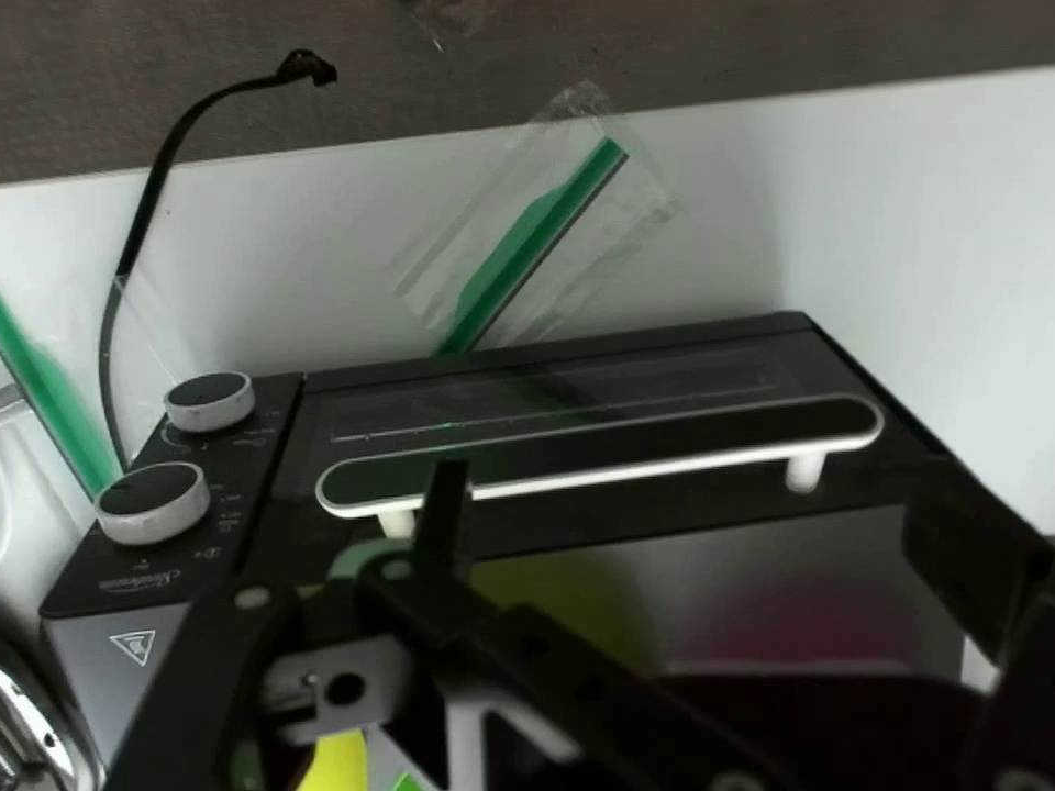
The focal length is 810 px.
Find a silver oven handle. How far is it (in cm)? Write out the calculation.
Pixel: (804, 430)
Edge pixels: (318, 499), (876, 437)
Apparent size = √((876 - 318)² + (499 - 437)²) = 561 px
Physical size ≈ 20.0 cm
Distance from the camera = focal length × physical size / apparent size = 810 × 20.0 / 561 = 28.9 cm
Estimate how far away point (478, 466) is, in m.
0.288
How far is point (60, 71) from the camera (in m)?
1.195
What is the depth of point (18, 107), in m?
1.209
